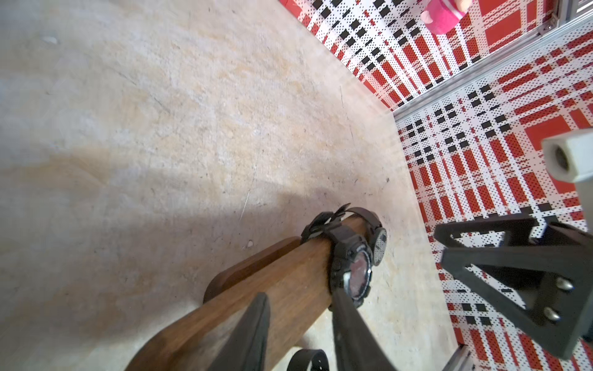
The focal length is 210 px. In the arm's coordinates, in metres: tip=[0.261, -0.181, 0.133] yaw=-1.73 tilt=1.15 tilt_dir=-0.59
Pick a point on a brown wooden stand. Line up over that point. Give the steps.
Brown wooden stand: at (285, 272)
Spot straight below the gripper: (199, 303)
Gap right in the image ≈ 0.021 m
Gap up in the image ≈ 0.016 m
Image right, in the arm's axes = (cos(yaw), sin(yaw)) = (cos(-1.73), sin(-1.73)) = (-0.159, -0.987)
Image up, in the arm's axes = (-sin(yaw), cos(yaw)) = (0.987, -0.159)
Move = gap right × image right + gap up × image up = 0.021 × (-0.159, -0.987) + 0.016 × (0.987, -0.159) = (0.012, -0.023) m
Goal = tip + move = (0.261, -0.181) + (0.012, -0.023) = (0.273, -0.204) m
Distance to move = √(0.012² + (-0.023)²) = 0.026 m
Lined up already (within 0.02 m)? 0.026 ≥ 0.02, so no
